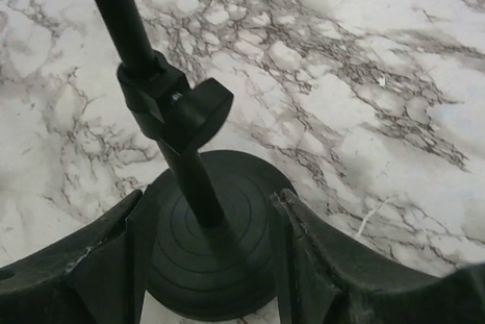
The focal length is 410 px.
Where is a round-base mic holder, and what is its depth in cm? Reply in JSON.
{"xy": [211, 274], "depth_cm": 23.6}
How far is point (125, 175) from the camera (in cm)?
30.7
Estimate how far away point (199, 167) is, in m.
0.204
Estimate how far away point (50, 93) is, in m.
0.378
